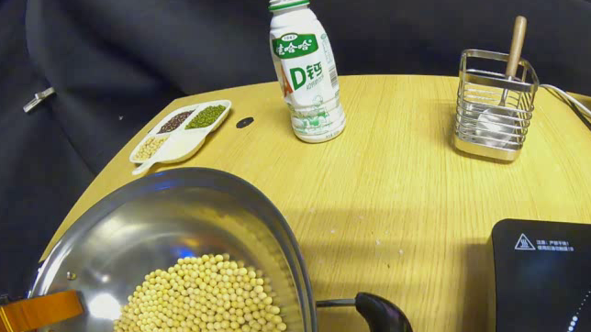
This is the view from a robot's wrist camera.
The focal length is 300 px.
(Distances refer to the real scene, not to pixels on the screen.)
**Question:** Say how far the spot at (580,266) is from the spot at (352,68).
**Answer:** 58.1 cm.

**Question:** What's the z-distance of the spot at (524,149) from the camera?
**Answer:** 26.4 cm.

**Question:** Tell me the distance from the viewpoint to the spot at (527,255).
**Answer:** 12.8 cm.

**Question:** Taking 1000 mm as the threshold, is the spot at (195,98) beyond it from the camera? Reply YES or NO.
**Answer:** NO.

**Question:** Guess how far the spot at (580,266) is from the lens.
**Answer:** 10.3 cm.

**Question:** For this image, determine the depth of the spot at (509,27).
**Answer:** 41.1 cm.

